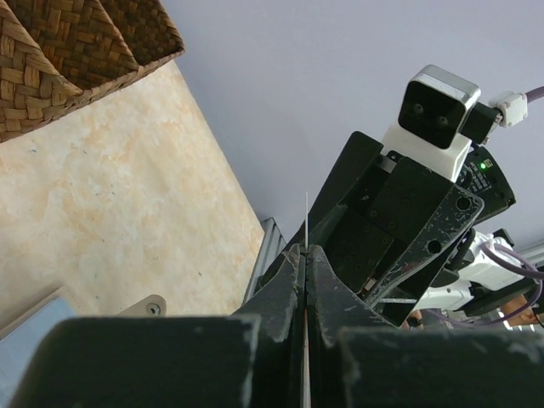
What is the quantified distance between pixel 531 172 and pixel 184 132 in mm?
650

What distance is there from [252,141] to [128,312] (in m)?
0.51

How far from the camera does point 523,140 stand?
64.6cm

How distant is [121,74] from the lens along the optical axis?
1.064ft

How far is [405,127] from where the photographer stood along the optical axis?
0.808ft

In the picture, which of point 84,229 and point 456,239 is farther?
point 84,229

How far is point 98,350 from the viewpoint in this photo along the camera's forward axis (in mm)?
33

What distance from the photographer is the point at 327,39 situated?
2.132ft

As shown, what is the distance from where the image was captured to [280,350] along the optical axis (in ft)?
0.15

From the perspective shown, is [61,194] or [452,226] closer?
[452,226]

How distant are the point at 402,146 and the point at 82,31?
0.887ft

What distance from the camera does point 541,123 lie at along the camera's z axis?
2.058ft

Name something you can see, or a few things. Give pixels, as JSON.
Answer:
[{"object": "card", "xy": [306, 223]}]

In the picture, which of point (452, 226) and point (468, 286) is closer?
point (452, 226)

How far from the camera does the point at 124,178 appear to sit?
0.38m

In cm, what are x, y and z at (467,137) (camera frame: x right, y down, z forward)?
(12.9, -4.4, 23.0)

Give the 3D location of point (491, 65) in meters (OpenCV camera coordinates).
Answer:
(0.395, -0.249, 0.621)

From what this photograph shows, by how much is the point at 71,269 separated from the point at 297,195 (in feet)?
1.81
